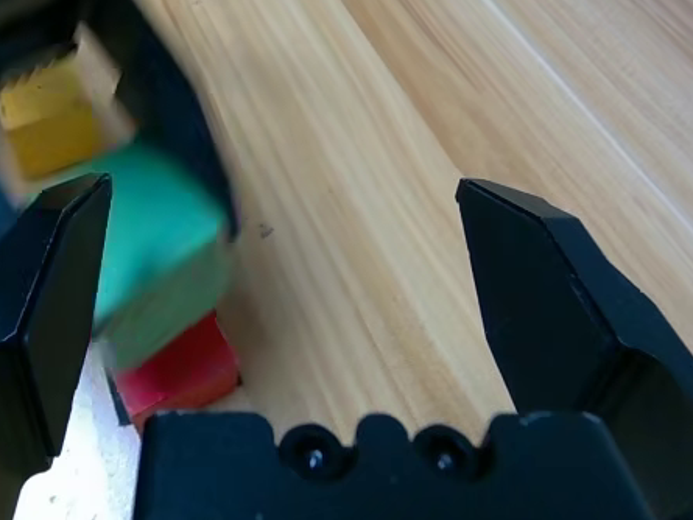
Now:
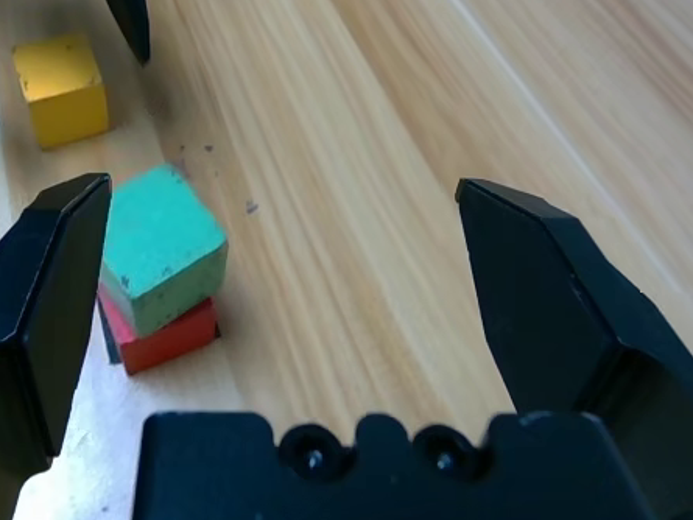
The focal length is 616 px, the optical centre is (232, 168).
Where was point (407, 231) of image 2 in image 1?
[439, 243]
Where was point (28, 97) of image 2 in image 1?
[7, 125]
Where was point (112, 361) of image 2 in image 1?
[122, 423]
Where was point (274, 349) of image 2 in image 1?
[304, 392]
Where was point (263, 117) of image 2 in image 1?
[269, 125]
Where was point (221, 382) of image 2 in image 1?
hidden
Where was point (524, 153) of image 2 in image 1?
[558, 145]
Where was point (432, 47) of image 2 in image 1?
[445, 34]
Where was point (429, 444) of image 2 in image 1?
on the gripper
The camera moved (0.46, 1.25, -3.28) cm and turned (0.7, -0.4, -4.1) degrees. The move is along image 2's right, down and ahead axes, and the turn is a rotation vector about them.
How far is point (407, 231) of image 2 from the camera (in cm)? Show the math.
In image 1: (439, 243)
Lens distortion: small
With the camera's turn undone = (439, 243) rotated by (-0.7, 0.4, 4.1) degrees = (438, 266)
Disparity in y = 266 - 231 = 35 px
Pixels from centre = 266 - 168 = 98 px
Depth = (focal length · move down - pixels from centre · move ahead) / disparity = (616 · 1.25 - 98 · (-3.28)) / 35 = (770 - (-321.44)) / 35 = 1091.44 / 35 = 31.2 cm
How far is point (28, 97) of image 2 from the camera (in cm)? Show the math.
In image 1: (7, 125)
Lens distortion: small
With the camera's turn undone = (7, 125) rotated by (-0.7, 0.4, 4.1) degrees = (15, 117)
Disparity in y = 117 - 97 = 20 px
Pixels from centre = 117 - 168 = -51 px
Depth = (focal length · move down - pixels from centre · move ahead) / disparity = (616 · 1.25 - (-51) · (-3.28)) / 20 = (770 - 167.28) / 20 = 602.72 / 20 = 30.1 cm
